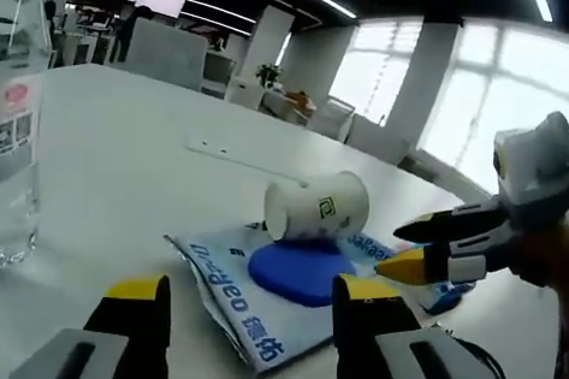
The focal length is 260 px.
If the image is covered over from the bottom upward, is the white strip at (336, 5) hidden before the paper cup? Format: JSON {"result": "no"}
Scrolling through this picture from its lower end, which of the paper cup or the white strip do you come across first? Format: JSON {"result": "the paper cup"}
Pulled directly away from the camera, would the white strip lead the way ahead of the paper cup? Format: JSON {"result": "yes"}
